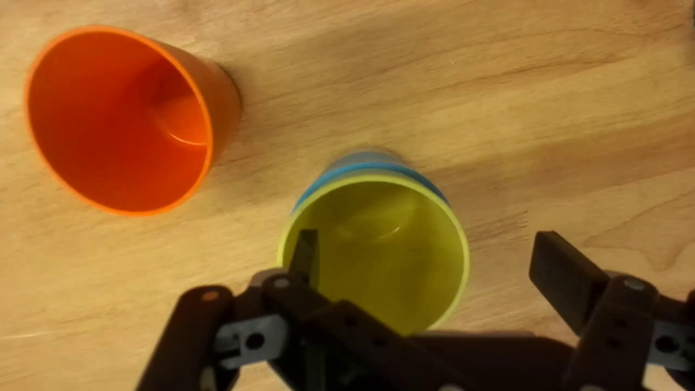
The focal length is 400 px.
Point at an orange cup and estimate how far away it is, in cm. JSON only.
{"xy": [125, 119], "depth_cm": 22.5}
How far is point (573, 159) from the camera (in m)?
0.252
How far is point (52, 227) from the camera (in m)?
0.278
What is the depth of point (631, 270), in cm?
27.6
